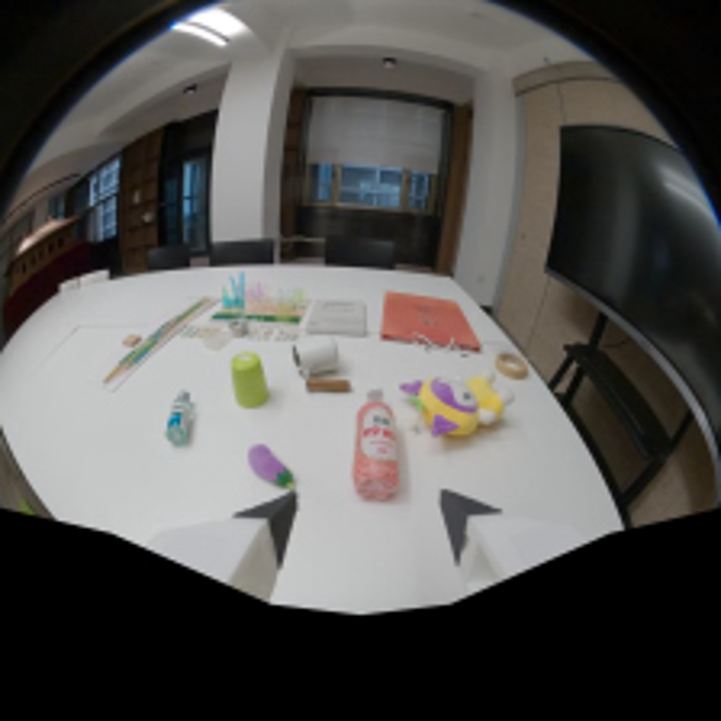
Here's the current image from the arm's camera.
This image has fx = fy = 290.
Query: What distance is the orange folder at (429, 320) from the camera at?
Result: 886mm
Query: How far into the scene is the white roll at (317, 355), counting from the camera?
Result: 576mm
Query: From where this photo was taken, how far away is the grey booklet at (339, 317)?
Result: 850mm
